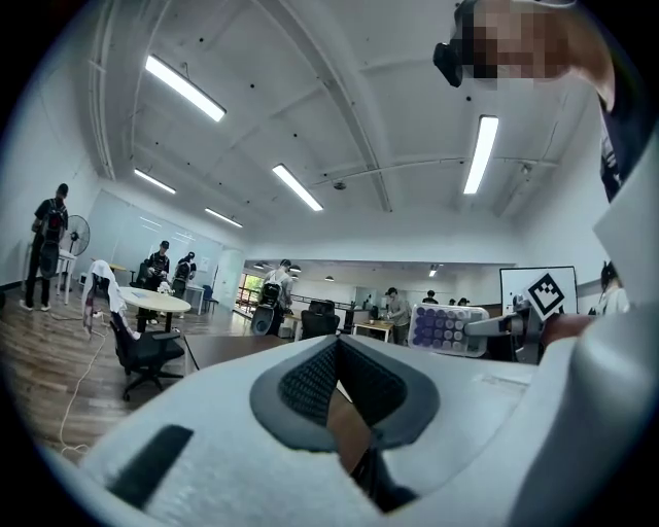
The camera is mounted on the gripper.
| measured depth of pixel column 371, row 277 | 550 centimeters |
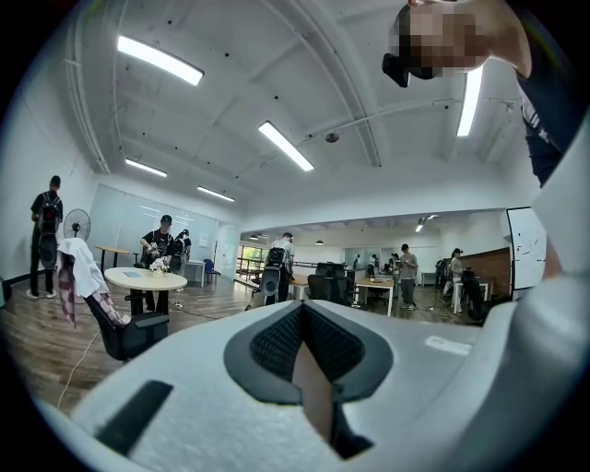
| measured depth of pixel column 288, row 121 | 223 centimeters |
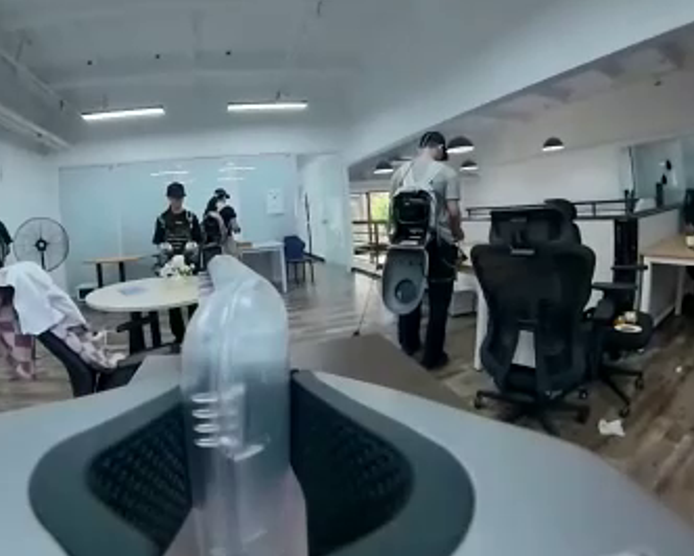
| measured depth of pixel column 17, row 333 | 94 centimeters |
